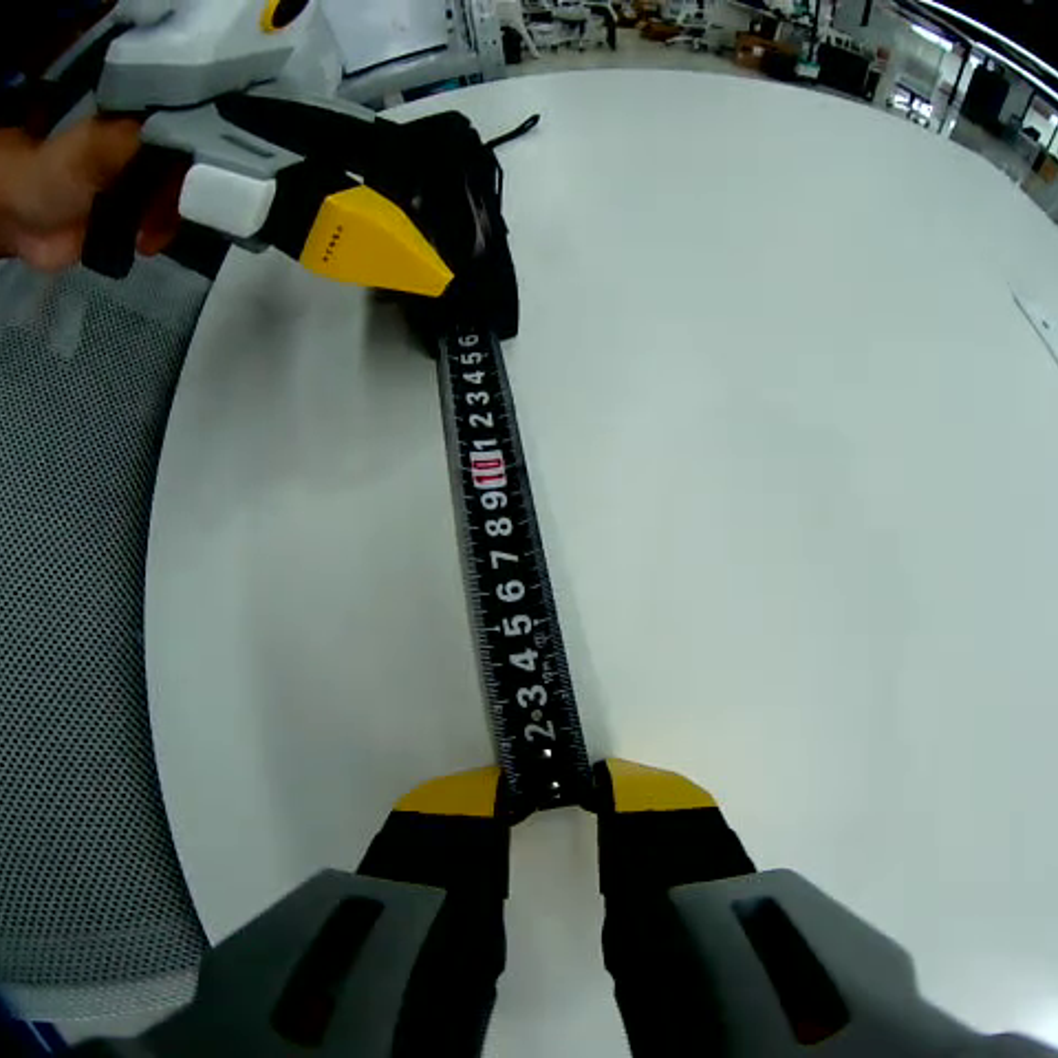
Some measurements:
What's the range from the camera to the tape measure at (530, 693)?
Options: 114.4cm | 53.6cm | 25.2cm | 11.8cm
11.8cm
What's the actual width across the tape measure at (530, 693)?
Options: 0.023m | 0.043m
0.023m
